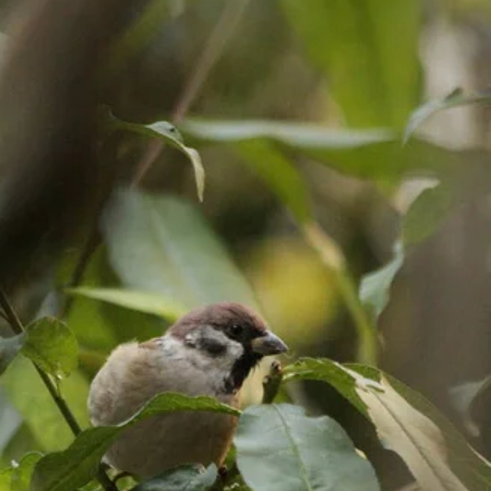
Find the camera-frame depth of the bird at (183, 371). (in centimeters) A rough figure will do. 61 centimeters
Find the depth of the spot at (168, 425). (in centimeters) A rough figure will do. 54 centimeters
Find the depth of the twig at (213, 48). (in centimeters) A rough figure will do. 67 centimeters
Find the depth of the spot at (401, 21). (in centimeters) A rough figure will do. 70 centimeters
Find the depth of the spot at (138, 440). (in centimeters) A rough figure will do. 54 centimeters
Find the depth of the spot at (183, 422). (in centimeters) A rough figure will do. 55 centimeters
